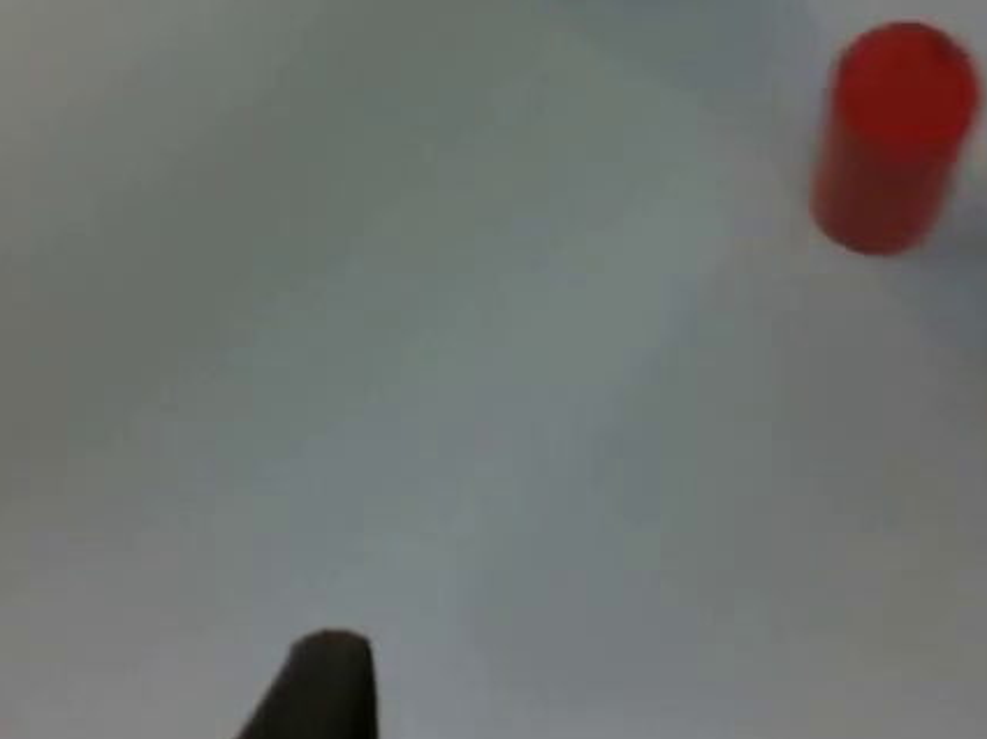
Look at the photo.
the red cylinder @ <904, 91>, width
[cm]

It measures about 2.7 centimetres.

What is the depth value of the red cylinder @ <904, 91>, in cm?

28.0 centimetres or so.

